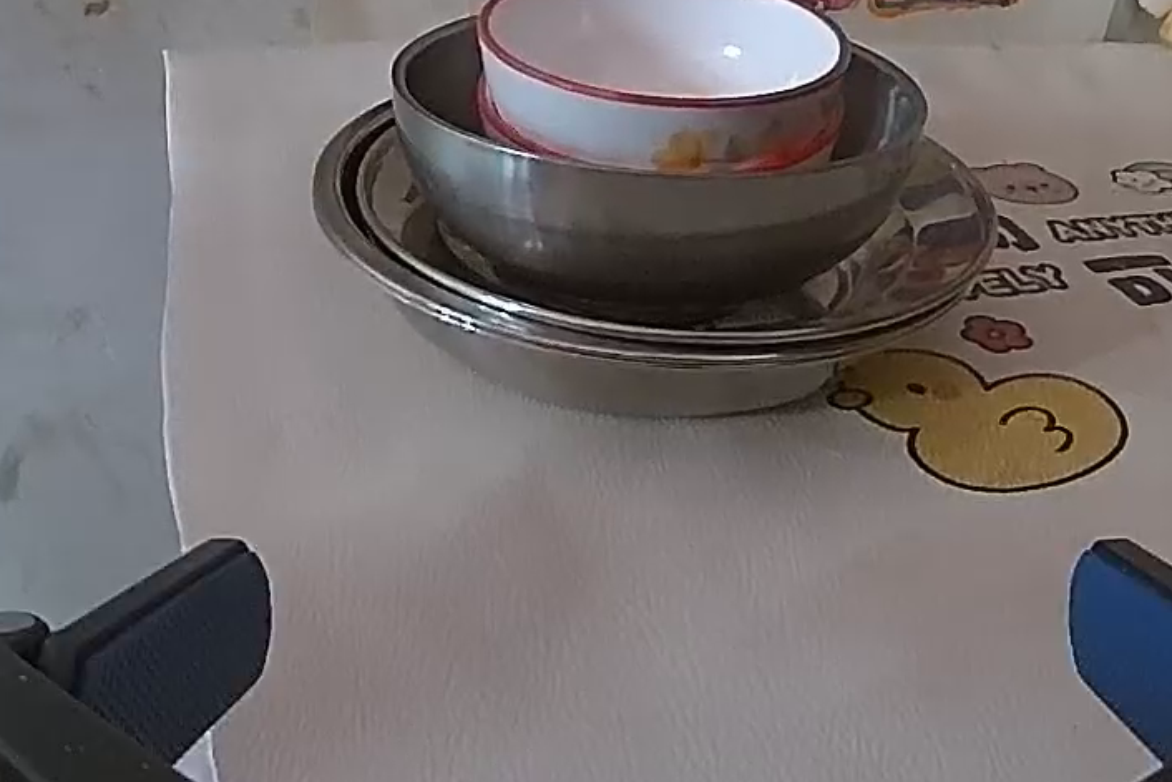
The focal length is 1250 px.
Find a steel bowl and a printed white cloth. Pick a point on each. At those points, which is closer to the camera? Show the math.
Steel bowl: pixel (595, 236), depth ≈ 25.5 cm
Printed white cloth: pixel (568, 648), depth ≈ 20.5 cm
Compare the depths: 20.5 < 25.5
Answer: printed white cloth
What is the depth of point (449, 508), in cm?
23.5
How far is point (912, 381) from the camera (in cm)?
29.5
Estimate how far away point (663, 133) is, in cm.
25.8
